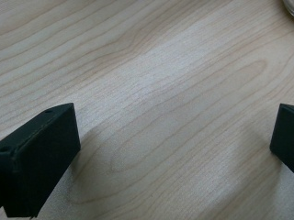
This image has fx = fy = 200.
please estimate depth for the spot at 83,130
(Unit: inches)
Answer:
5.2 in
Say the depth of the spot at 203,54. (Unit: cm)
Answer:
14.7 cm
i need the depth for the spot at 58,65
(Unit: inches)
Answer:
5.8 in
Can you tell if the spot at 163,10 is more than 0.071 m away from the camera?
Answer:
Yes
